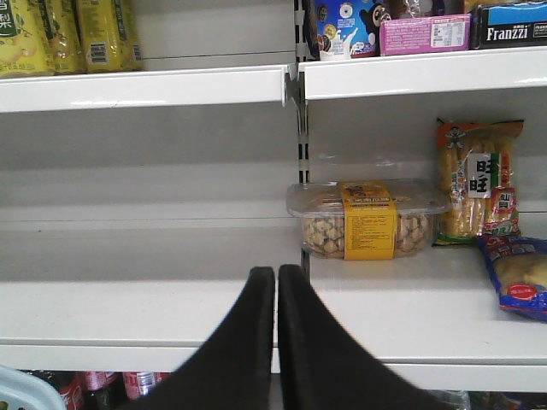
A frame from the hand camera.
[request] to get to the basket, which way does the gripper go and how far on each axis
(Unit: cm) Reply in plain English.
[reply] The basket is 20.7 cm to the left, 21.1 cm down and 16.9 cm forward.
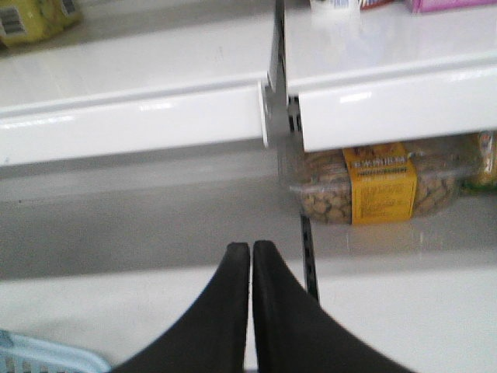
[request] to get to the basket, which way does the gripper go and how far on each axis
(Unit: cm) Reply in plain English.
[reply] The basket is 24.0 cm to the left, 25.8 cm down and 21.7 cm forward.
